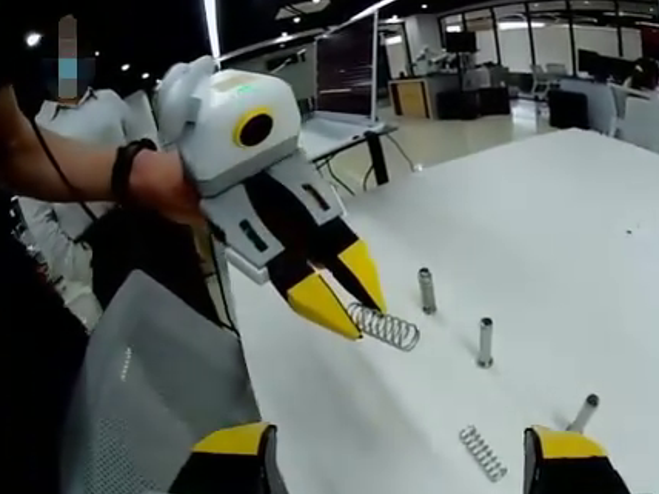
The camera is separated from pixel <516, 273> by thirty-six centimetres.
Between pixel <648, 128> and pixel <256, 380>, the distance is one hundred thirty-eight centimetres.
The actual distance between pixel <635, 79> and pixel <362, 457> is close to two hundred sixty-six centimetres.
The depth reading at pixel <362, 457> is twenty-three centimetres.
